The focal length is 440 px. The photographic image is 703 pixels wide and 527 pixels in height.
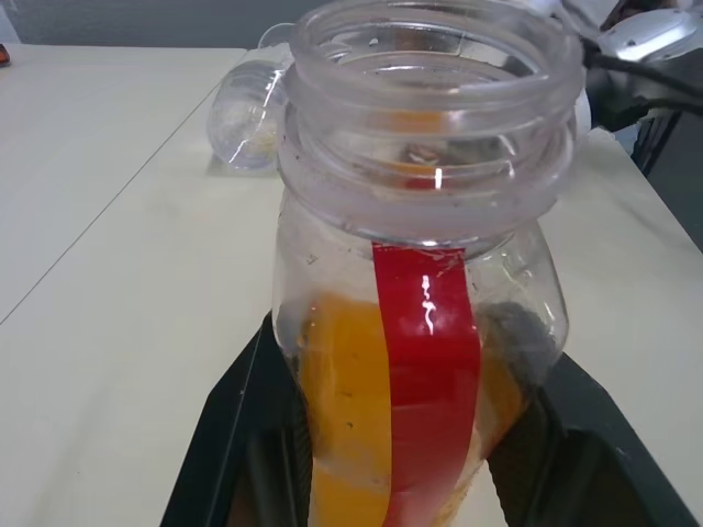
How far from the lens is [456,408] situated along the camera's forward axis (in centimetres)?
6.1

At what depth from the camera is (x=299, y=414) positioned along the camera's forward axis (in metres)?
0.065

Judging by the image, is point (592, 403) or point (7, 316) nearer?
point (592, 403)

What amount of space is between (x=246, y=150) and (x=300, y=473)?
0.278m

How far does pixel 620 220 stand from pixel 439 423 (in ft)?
0.938

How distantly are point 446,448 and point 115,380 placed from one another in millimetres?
186

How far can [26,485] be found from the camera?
0.547 feet

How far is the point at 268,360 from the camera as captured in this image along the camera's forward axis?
0.070 meters

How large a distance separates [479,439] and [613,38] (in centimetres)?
29.5

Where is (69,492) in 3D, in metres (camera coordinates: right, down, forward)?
(-0.109, 0.087, 0.165)

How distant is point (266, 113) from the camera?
0.996 feet

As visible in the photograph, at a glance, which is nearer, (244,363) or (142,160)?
(244,363)

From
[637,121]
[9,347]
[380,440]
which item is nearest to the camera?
[380,440]

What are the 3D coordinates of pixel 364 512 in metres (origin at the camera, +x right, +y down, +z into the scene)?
(0.002, 0.043, 0.075)

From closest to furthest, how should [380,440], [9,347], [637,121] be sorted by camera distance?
[380,440] < [9,347] < [637,121]

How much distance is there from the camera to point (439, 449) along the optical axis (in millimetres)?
64

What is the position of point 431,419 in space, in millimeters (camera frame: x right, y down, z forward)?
(11, 22, 61)

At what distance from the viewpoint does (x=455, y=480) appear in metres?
0.070

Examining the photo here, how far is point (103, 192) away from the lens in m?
0.316

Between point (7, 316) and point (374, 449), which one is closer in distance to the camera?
point (374, 449)

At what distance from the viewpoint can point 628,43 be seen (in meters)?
0.260
